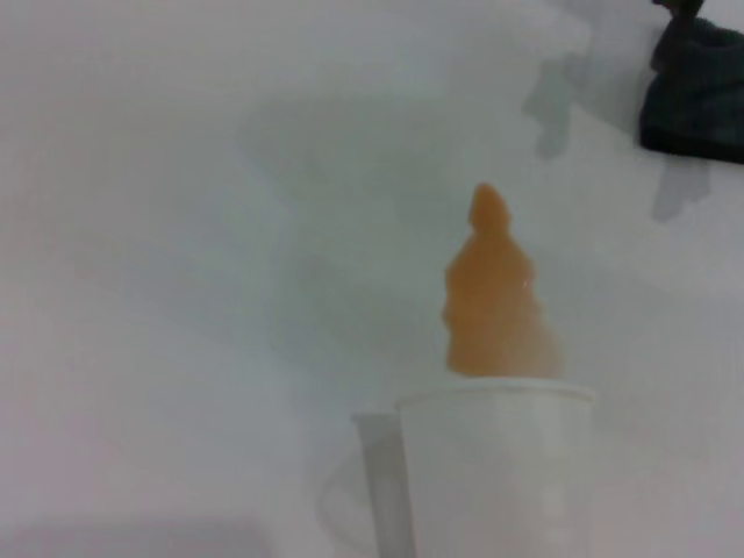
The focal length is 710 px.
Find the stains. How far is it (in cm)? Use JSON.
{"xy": [493, 291], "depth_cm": 33.0}
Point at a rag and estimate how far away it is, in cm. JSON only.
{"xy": [696, 94], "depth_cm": 38.1}
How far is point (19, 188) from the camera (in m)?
0.329
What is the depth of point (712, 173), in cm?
37.9
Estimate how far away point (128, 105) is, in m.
0.360
